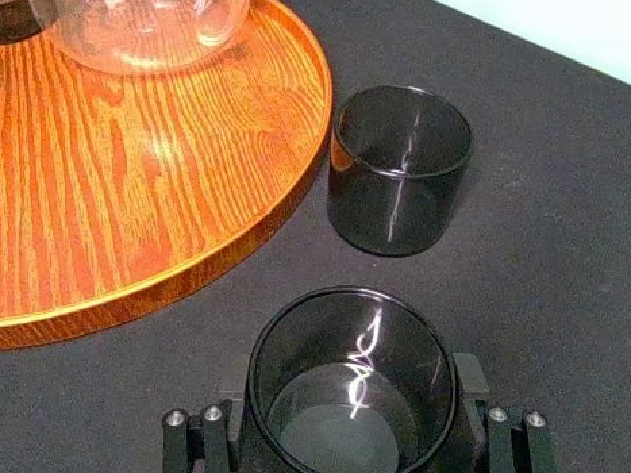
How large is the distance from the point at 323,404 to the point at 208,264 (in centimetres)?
8.8

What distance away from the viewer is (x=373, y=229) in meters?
0.25

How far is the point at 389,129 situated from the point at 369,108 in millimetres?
19

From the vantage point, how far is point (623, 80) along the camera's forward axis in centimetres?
37.6

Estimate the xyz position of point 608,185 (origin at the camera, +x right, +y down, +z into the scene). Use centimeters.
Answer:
(17.0, -2.9, 30.0)

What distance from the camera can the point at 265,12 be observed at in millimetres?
400

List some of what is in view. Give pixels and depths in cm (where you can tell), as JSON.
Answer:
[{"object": "glass", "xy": [354, 366]}, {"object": "tray", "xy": [102, 192], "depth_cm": 28.6}]

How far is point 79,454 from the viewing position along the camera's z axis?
205 millimetres

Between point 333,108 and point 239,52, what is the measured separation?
9.3cm

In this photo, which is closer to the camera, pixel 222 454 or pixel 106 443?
pixel 222 454

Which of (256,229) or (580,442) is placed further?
(256,229)

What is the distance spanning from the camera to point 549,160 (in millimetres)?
313

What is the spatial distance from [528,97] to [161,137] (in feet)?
0.79

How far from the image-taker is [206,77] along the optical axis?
35.2 cm

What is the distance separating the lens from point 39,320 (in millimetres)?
218

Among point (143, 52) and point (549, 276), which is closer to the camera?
point (549, 276)

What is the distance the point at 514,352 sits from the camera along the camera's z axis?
0.766 ft

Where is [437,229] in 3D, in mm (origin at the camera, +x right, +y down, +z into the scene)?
(60, -4, 261)
